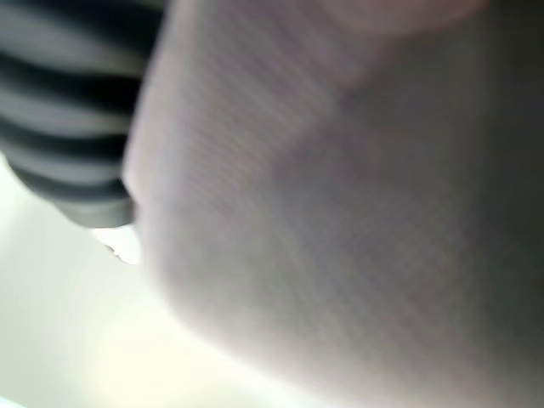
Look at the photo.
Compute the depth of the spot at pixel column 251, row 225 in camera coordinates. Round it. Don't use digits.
Five centimetres.

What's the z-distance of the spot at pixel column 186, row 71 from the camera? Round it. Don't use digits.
Four centimetres.

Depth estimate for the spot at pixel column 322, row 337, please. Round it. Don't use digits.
Four centimetres.

